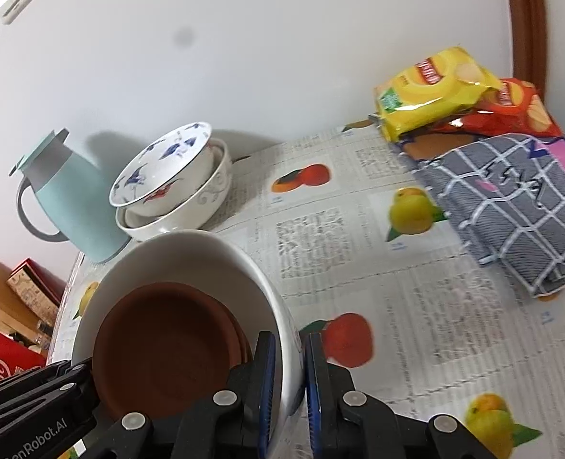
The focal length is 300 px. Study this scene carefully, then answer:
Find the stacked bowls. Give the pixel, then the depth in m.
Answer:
[173, 179], 0.335 m

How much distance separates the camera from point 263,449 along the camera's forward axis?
0.196ft

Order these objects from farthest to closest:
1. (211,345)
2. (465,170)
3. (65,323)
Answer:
(65,323) > (465,170) > (211,345)

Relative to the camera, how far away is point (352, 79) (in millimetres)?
439

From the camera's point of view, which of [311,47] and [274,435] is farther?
[311,47]

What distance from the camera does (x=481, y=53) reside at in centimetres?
38.6

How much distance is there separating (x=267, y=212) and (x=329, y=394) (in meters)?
0.312

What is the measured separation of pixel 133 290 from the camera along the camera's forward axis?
0.125m

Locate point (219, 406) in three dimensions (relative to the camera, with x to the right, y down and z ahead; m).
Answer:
(-0.018, 0.047, 0.069)

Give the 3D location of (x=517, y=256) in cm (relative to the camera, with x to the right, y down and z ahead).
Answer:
(19.1, 1.5, 18.5)

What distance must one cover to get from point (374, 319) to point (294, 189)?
0.214 meters

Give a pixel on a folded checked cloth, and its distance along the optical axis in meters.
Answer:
(538, 208), 0.222 meters

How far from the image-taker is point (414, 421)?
0.064 metres

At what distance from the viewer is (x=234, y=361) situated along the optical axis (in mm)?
107

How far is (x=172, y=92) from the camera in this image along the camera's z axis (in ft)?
1.403

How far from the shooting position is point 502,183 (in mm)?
250

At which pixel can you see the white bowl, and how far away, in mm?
[187, 251], 134 mm

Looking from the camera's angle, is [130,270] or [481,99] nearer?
[130,270]

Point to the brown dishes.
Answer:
(168, 347)

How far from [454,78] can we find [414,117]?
0.266ft
